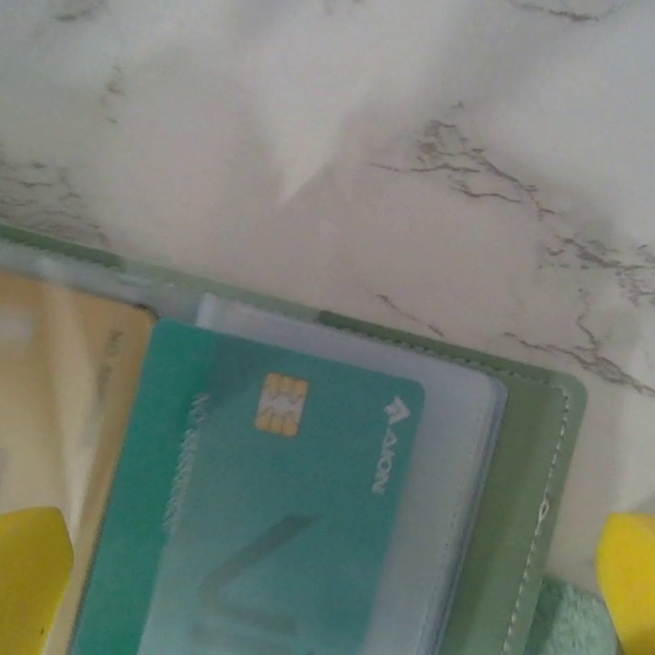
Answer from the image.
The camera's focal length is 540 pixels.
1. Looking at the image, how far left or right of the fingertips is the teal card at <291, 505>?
Probably 0.008 metres to the left.
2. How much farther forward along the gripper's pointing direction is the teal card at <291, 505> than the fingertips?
About 0.010 metres.
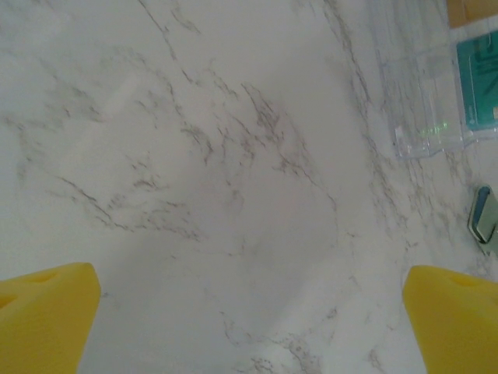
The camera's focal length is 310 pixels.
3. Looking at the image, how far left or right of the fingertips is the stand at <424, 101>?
Probably 0.199 metres to the right.
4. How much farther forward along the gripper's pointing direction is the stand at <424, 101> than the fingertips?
About 0.289 metres.
